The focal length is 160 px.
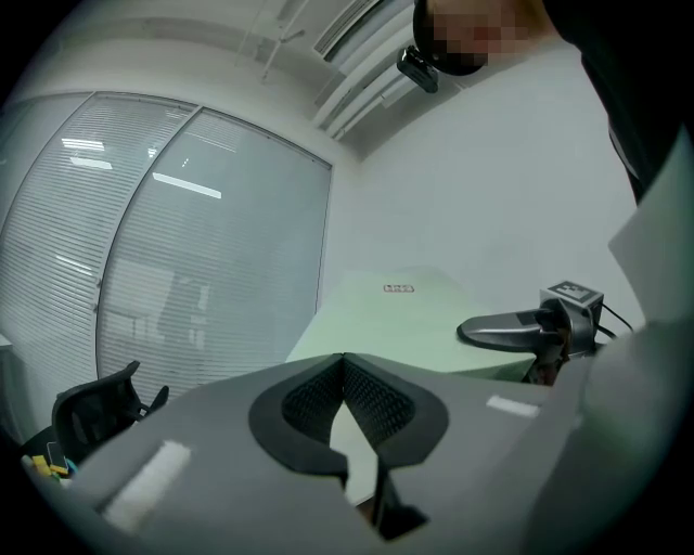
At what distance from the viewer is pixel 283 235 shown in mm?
791

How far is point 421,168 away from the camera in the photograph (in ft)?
3.016

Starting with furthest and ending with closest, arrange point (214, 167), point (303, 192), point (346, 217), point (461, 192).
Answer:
point (346, 217) > point (303, 192) > point (461, 192) > point (214, 167)

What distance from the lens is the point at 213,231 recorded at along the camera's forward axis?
582 millimetres

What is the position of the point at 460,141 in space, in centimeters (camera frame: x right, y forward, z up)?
(70.2, 71.2, 83.1)

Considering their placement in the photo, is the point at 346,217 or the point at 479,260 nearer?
the point at 479,260

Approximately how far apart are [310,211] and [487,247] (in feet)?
3.032

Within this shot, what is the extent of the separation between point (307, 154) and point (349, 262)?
0.797 meters

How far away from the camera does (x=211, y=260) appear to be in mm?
572

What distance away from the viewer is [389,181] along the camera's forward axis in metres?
1.111

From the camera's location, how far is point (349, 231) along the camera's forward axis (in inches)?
42.72

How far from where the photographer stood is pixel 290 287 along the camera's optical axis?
2.572ft

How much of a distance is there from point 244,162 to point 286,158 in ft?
0.866

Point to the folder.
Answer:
[400,324]

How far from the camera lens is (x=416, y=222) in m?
0.893

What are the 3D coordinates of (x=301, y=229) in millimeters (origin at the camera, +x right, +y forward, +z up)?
(-241, 863, 259)

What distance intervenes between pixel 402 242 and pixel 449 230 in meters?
0.279

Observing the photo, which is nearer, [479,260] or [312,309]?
[479,260]
